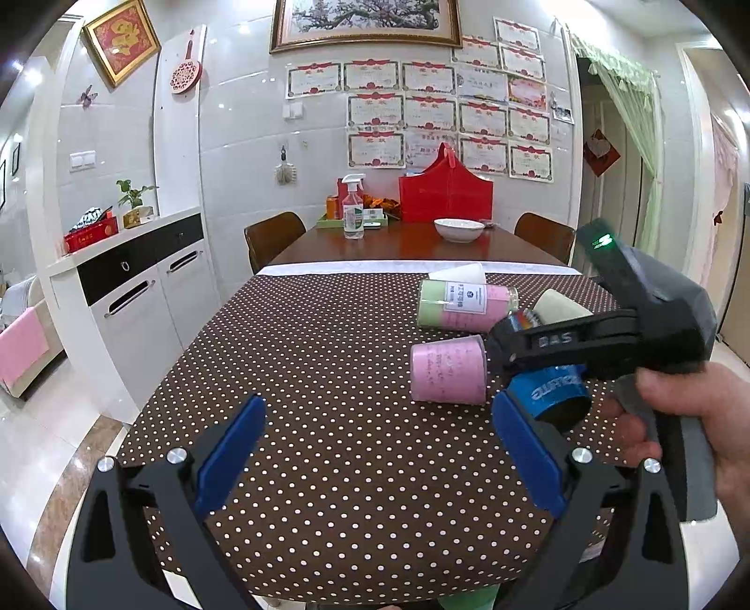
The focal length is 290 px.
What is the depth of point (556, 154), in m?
1.19
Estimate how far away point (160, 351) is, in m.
1.03
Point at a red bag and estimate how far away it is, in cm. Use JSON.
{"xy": [446, 191], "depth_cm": 114.1}
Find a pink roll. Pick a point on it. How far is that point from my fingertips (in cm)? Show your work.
Where the fingertips would meet: at (377, 389), depth ≈ 13.1 cm
Pink roll: at (449, 371), depth ≈ 24.7 cm
Forward = object depth - fingertip depth = 24.7 - 13.1 = 11.6 cm
Right of the fingertips ≈ 6.4 cm
Down from the fingertips ≈ 1.6 cm
Straight-line distance = sqrt(forward^2 + right^2 + down^2) = sqrt(11.6^2 + 6.4^2 + 1.6^2) = 13.3 cm
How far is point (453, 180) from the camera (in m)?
1.11
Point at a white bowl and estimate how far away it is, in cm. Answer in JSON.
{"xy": [454, 229], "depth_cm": 84.5}
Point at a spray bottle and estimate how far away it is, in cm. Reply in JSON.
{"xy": [352, 206], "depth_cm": 88.9}
